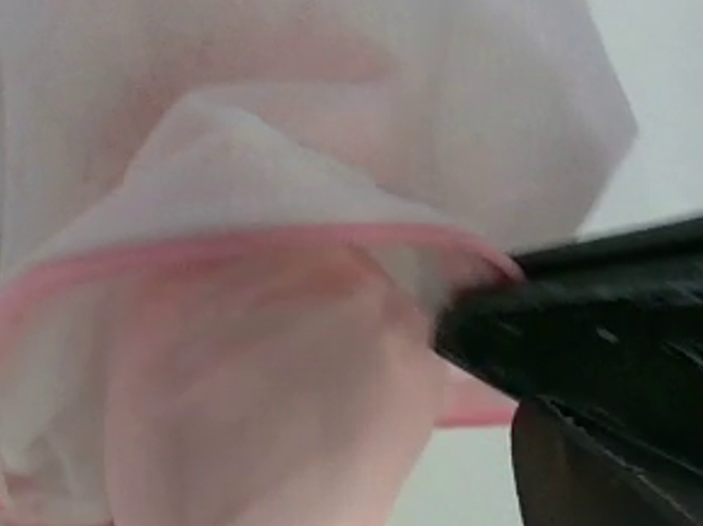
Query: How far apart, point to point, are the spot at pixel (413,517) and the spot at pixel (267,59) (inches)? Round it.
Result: Measured in 3D, the distance from the spot at pixel (413,517) to the spot at pixel (267,59) is 8 in.
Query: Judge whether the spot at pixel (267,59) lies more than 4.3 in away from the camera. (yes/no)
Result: yes
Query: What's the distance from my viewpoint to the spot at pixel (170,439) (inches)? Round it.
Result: The camera's distance to the spot at pixel (170,439) comes out to 6 in.
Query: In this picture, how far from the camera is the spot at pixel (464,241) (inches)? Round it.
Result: The camera's distance to the spot at pixel (464,241) comes out to 6 in.
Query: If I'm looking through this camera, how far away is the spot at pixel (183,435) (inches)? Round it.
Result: The depth at the spot at pixel (183,435) is 6 in.
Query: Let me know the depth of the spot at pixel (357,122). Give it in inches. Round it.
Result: The spot at pixel (357,122) is at a depth of 7 in.
